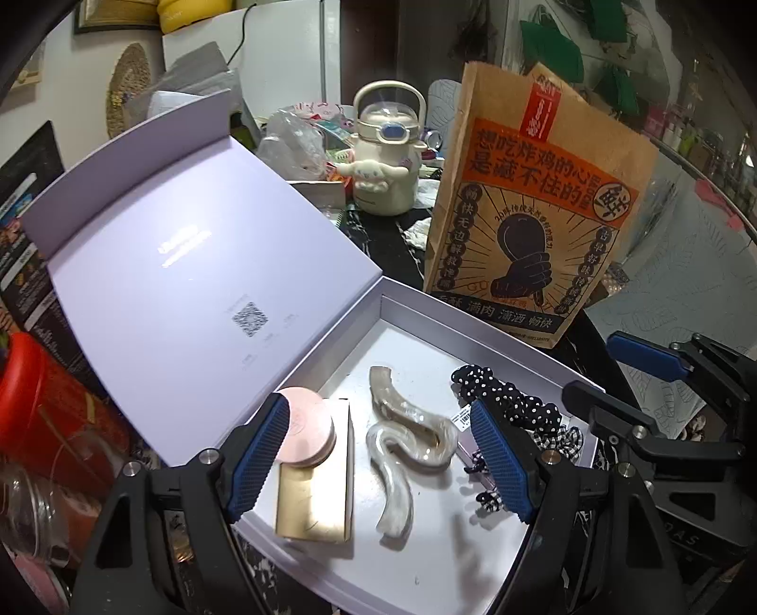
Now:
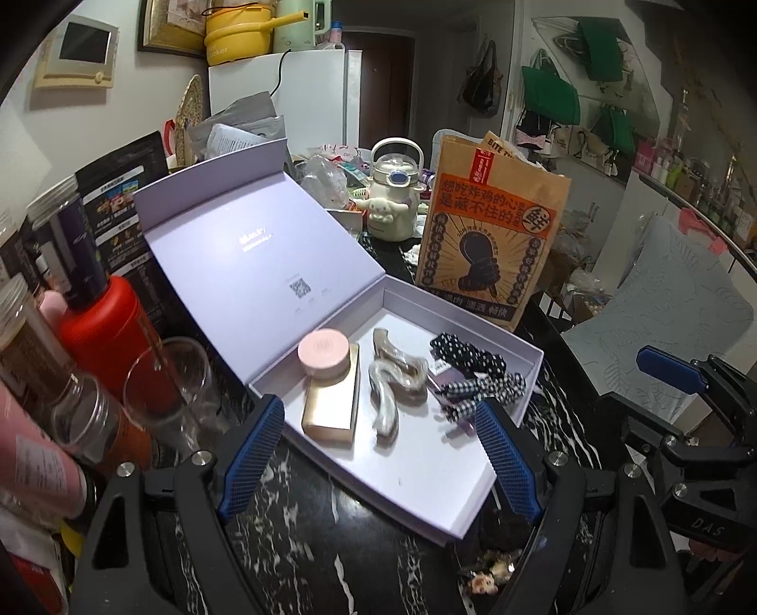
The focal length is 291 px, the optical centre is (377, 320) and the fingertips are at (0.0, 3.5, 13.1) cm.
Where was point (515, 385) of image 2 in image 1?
[571, 445]
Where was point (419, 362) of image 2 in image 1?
[442, 424]
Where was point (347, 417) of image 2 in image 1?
[340, 518]
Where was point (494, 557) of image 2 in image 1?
out of view
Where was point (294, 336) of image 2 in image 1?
[247, 402]
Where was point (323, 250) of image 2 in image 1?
[288, 249]
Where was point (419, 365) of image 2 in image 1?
[441, 430]
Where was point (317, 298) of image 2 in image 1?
[278, 333]
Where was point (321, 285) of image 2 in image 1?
[284, 309]
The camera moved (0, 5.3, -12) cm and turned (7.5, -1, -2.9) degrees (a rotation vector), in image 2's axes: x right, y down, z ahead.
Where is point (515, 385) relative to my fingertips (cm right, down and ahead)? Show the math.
In image 1: (571, 445)
Lens distortion: too large to triangulate
Depth ≈ 26.7 cm
Right of the camera ≈ 14.0 cm
Down from the camera ≈ 6.6 cm
From the fingertips = (right, down, depth) - fingertips = (14.0, 6.6, 26.7) - (0.0, 3.5, 13.1) = (14.0, 3.1, 13.6) cm
Between the fingers? no
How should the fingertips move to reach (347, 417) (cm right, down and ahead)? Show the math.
In image 1: (340, 518)
Lens distortion: too large to triangulate
Depth ≈ 24.5 cm
Right of the camera ≈ -2.6 cm
Down from the camera ≈ 8.5 cm
From the fingertips = (right, down, depth) - fingertips = (-2.6, 8.5, 24.5) - (0.0, 3.5, 13.1) = (-2.6, 5.0, 11.4) cm
Between the fingers? no
